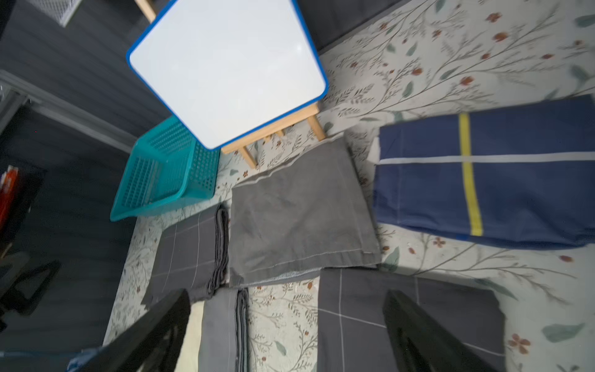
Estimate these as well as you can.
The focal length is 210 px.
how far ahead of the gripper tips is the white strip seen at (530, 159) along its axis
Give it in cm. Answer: ~16.7 cm.
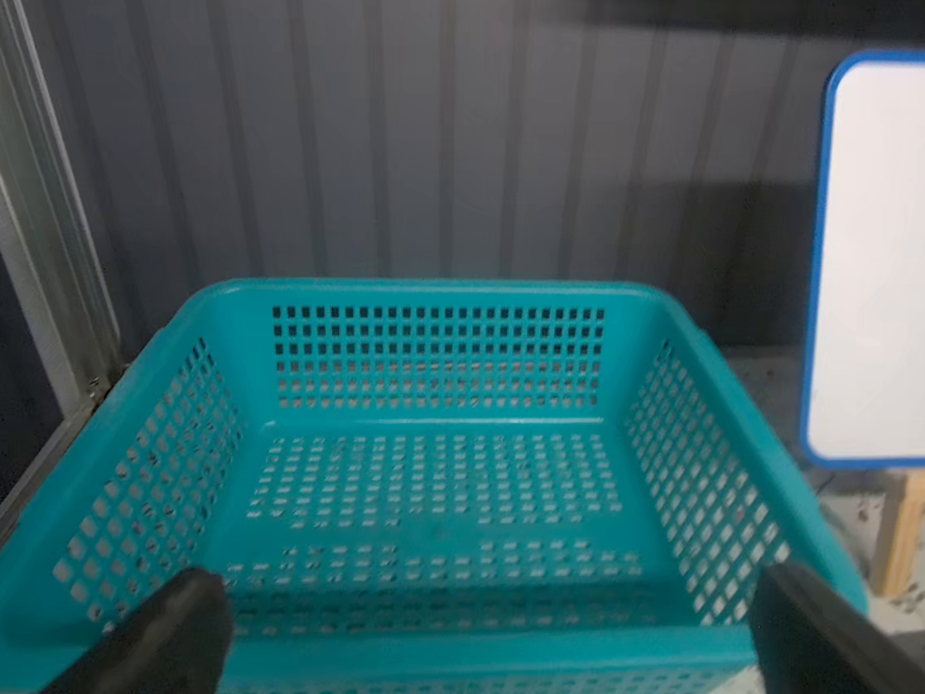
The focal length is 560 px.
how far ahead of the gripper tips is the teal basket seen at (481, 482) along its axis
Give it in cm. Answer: ~22.5 cm.
